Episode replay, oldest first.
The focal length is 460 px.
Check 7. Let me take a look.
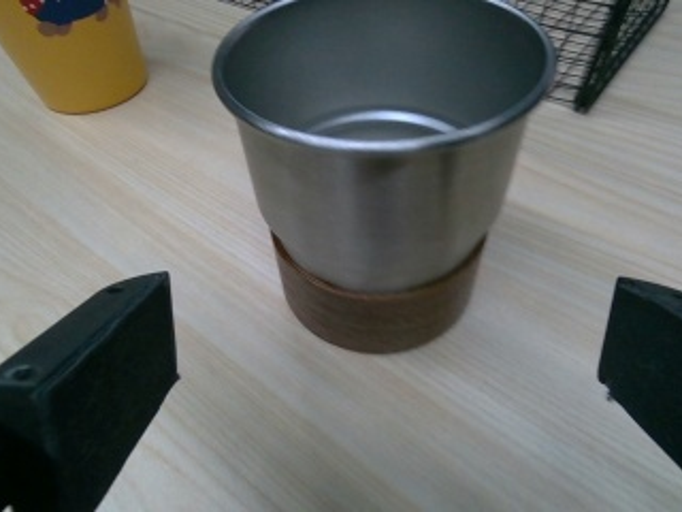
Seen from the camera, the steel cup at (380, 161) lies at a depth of 3 inches.
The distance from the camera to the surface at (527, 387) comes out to 5 inches.
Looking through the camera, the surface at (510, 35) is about 5 inches away.
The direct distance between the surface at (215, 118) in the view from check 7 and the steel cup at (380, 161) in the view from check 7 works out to 7 inches.
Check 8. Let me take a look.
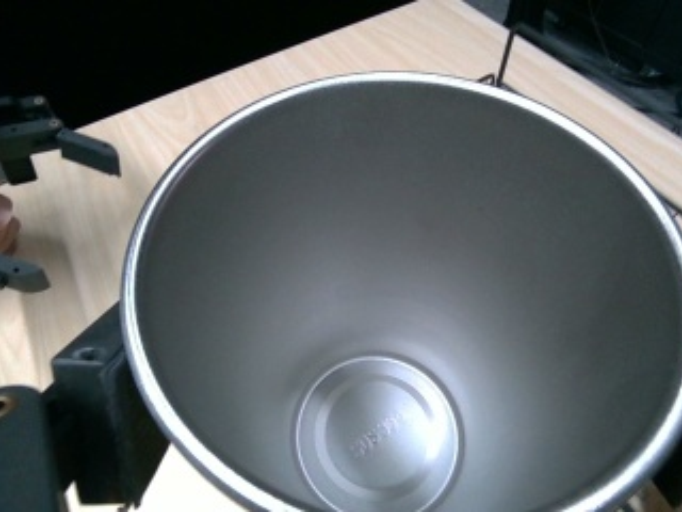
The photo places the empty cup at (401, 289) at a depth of 5 inches.
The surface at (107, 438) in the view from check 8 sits 3 inches from the camera.
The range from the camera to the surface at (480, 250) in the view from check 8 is 4 inches.
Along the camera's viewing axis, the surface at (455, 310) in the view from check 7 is 6 inches out.
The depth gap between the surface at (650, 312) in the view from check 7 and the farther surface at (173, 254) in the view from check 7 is 4 inches.
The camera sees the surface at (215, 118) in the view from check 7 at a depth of 9 inches.
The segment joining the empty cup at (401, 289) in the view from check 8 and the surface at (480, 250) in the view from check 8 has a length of 1 inch.
